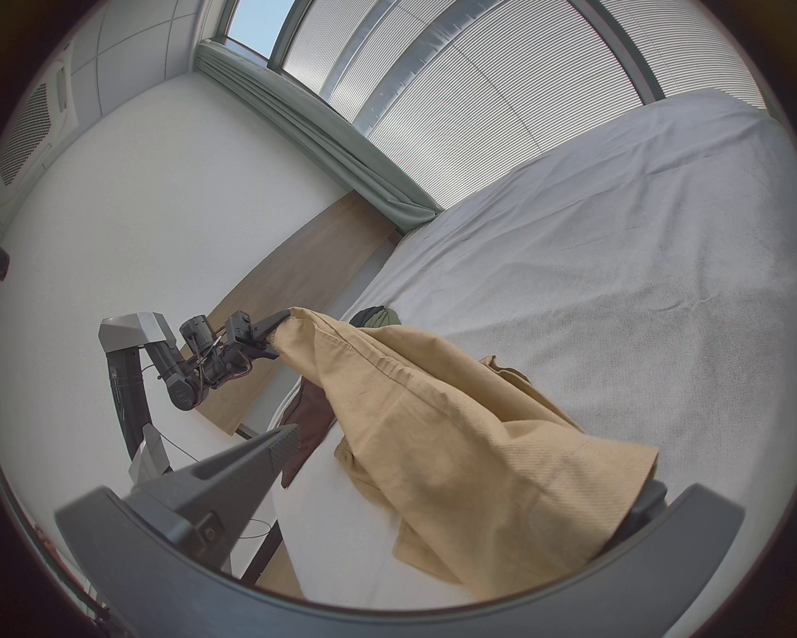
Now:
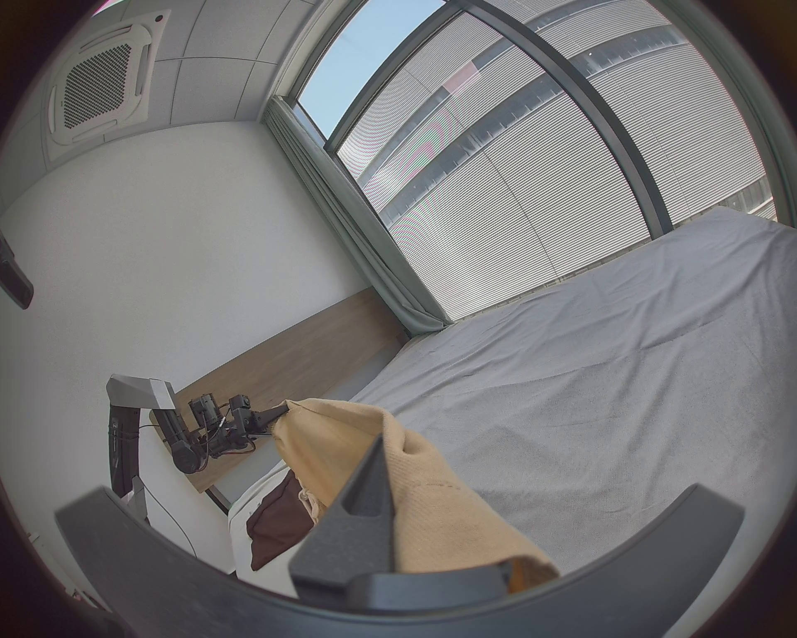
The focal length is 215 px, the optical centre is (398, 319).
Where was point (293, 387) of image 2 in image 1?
[294, 305]
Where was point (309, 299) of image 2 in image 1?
[290, 217]
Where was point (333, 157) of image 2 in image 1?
[280, 72]
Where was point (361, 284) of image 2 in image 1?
[341, 191]
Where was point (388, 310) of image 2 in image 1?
[375, 212]
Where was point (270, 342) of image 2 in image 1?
[259, 267]
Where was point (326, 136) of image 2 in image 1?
[267, 56]
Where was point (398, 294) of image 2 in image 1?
[382, 190]
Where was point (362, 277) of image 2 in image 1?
[341, 183]
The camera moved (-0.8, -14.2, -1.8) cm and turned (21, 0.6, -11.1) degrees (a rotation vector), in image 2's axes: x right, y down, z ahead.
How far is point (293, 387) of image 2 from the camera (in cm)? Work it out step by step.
Match in image 1: (294, 305)
Lens distortion: too large to triangulate
Estimated depth: about 95.9 cm
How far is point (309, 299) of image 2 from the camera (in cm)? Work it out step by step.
Match in image 1: (290, 217)
Lens distortion: too large to triangulate
Estimated depth: about 122.8 cm
